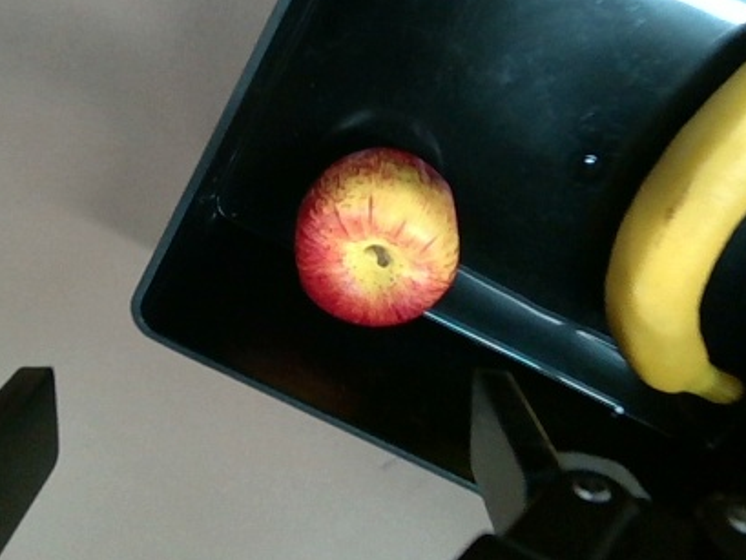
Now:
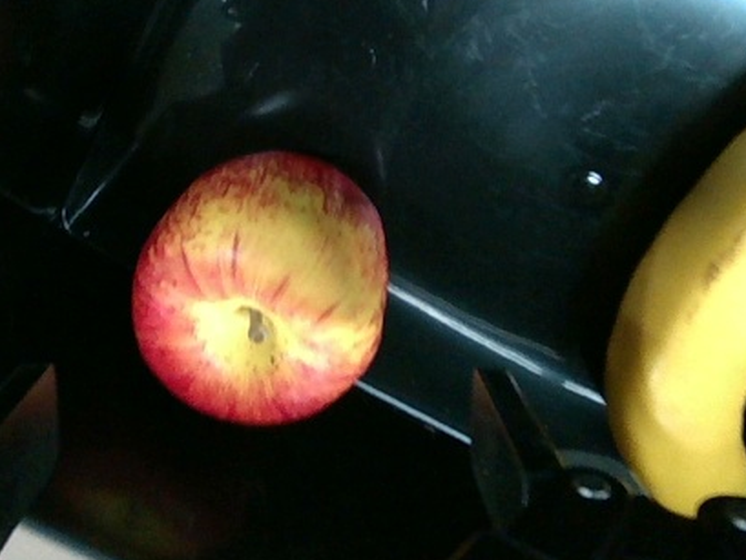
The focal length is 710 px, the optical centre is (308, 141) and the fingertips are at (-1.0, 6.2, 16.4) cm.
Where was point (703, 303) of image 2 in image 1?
[665, 234]
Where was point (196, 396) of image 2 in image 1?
[341, 306]
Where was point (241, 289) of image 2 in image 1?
[375, 231]
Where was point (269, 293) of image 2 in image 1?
[393, 232]
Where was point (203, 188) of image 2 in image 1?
[339, 172]
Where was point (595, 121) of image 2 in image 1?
[590, 120]
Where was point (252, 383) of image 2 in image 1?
[379, 295]
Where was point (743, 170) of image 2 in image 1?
[687, 147]
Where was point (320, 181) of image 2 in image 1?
[412, 164]
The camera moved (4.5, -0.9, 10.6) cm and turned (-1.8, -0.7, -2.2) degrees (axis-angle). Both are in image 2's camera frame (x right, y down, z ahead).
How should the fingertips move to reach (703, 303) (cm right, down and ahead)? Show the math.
Same point in image 1: (665, 234)
Lens distortion: small
Corrected for the turn = (665, 234) rotated by (1.8, 0.7, 2.2) degrees = (671, 226)
Disparity in y = 226 − 303 = -77 px
Pixels from centre = 226 − 141 = 85 px
Depth = (focal length × move down − pixels from centre × move ahead) / disparity = (710 × (-0.9) − 85 × 10.6) / (-77) = (-639 − 901) / (-77) = -1540 / (-77) = 20.0 cm
Right of the camera = (x − centre x) × depth / focal length = (703 − 308) × 20.0 / 710 = 11.1 cm
Down from the camera = (y − centre y) × depth / focal length = (303 − 141) × 20.0 / 710 = 4.6 cm
From the fingertips = (right, down, depth) − fingertips = (11.1, 4.6, 20.0) − (-1.0, 6.2, 16.4) = (12.1, -1.6, 3.6) cm
Between the fingers? no
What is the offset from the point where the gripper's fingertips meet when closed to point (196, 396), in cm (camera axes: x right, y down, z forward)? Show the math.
Same point in image 1: (341, 306)
Lens distortion: small
Corrected for the turn = (341, 306) rotated by (1.8, 0.7, 2.2) degrees = (344, 284)
Disparity in x = 344 − 196 = 148 px
Pixels from centre = 344 − 308 = 36 px
Depth = (focal length × move right − pixels from centre × move ahead) / disparity = (710 × 4.5 − 36 × 10.6) / 148 = (3195 − 381.6) / 148 = 2813.4 / 148 = 19.0 cm
Right of the camera = (x − centre x) × depth / focal length = (196 − 308) × 19.0 / 710 = -3.0 cm
Down from the camera = (y − centre y) × depth / focal length = (396 − 141) × 19.0 / 710 = 6.8 cm
From the fingertips = (right, down, depth) − fingertips = (-3.0, 6.8, 19.0) − (-1.0, 6.2, 16.4) = (-2.0, 0.6, 2.6) cm
Between the fingers? no
